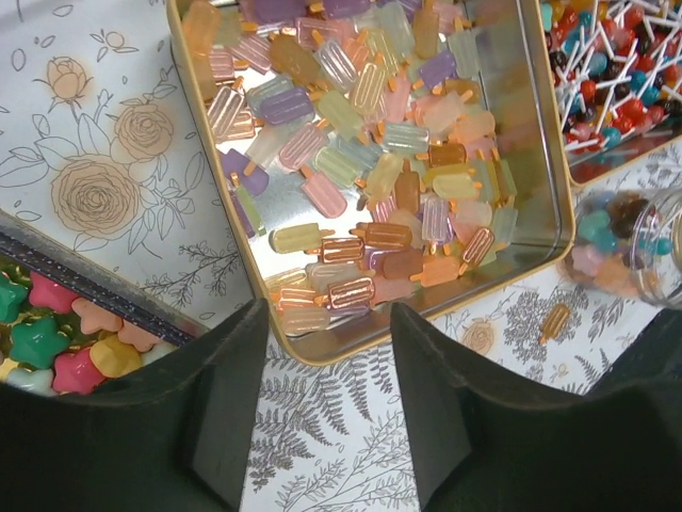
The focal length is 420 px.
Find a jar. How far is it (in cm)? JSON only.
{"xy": [626, 253], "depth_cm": 28.0}
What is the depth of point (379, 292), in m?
0.246
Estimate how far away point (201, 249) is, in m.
0.225
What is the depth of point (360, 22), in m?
0.230
